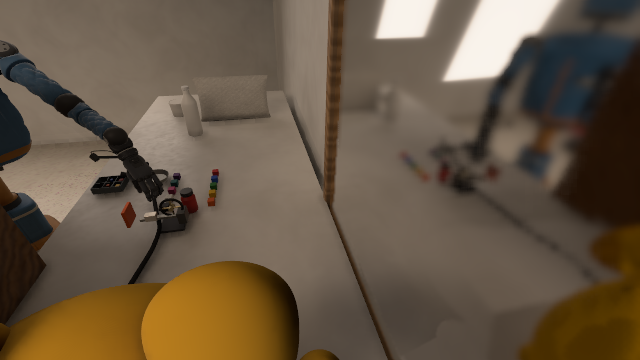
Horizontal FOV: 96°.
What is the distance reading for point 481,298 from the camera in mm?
401

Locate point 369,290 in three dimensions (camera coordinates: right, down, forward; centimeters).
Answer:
(15.0, 33.5, 87.5)

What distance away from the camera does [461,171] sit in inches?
16.26

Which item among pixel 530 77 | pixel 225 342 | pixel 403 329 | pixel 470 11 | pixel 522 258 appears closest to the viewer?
pixel 225 342

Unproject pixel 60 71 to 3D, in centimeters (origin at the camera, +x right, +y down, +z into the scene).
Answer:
(-287.2, -120.1, 319.3)

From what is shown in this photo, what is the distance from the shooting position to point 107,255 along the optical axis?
1.006 meters

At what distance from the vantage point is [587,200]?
10.05 inches

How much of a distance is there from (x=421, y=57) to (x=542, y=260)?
344 mm

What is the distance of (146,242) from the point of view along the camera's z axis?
1.060 metres

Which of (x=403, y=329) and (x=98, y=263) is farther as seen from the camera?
(x=98, y=263)

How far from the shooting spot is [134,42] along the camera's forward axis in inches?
125.86

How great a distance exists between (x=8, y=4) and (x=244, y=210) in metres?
3.643

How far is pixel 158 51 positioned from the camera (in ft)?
10.802

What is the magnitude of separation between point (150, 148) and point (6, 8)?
9.229 feet

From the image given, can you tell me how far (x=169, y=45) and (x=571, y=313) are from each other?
3951 mm

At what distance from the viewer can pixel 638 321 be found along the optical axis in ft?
0.750

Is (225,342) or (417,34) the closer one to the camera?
(225,342)

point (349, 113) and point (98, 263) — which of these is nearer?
point (349, 113)

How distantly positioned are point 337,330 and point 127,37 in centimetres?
375.8

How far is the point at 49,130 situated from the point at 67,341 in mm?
4583

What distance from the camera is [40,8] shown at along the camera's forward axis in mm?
2876

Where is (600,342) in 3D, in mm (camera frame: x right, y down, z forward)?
(250, 145, 257)

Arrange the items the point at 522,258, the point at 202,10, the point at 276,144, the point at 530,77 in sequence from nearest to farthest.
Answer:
the point at 530,77, the point at 522,258, the point at 276,144, the point at 202,10
